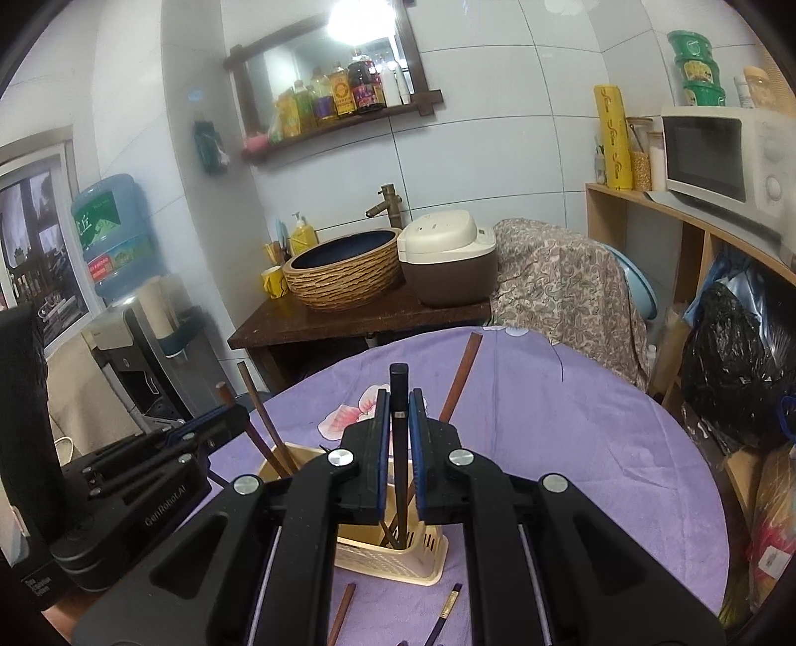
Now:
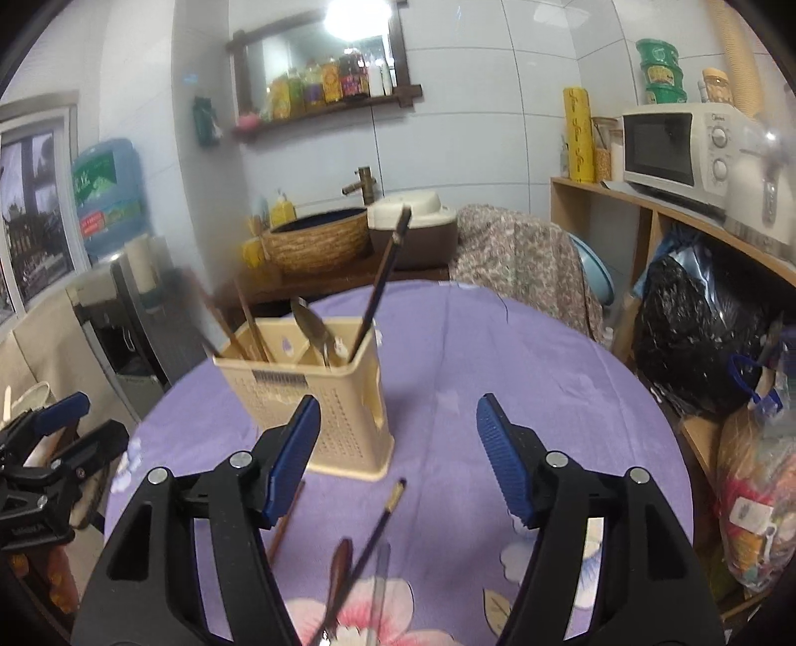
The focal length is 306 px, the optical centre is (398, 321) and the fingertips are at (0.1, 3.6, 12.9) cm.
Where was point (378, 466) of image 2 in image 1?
[431, 571]
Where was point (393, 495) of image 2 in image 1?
[448, 601]
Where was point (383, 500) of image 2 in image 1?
[438, 605]
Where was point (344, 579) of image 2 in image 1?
out of view
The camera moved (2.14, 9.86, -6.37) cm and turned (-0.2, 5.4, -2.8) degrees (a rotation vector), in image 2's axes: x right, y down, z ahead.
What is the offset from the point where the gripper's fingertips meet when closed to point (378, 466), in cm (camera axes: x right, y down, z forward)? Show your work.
Match in image 1: (431, 571)
Lens distortion: too large to triangulate
Depth by eye ≈ 28.3 cm
Right of the camera ≈ -2.0 cm
Down from the camera ≈ 14.6 cm
Offset = (right, down, depth) − fingertips = (-2.0, 14.6, 28.3) − (0.1, 3.6, 12.9) = (-2.1, 11.0, 15.4) cm
Would the fingertips close on that exact spot? no
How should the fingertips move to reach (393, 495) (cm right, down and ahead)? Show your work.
Match in image 1: (448, 601)
Lens distortion: too large to triangulate
Depth by eye ≈ 26.5 cm
Right of the camera ≈ -0.4 cm
Down from the camera ≈ 17.2 cm
Offset = (right, down, depth) − fingertips = (-0.4, 17.2, 26.5) − (0.1, 3.6, 12.9) = (-0.5, 13.6, 13.6) cm
Would the fingertips close on that exact spot? no
